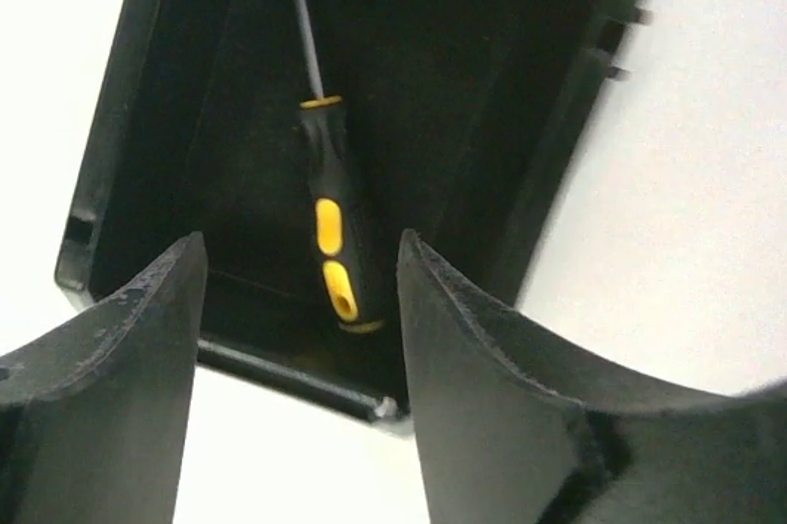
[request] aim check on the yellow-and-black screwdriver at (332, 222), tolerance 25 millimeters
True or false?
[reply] false
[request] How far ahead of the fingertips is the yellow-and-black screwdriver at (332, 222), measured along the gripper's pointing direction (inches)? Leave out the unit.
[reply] 1.8
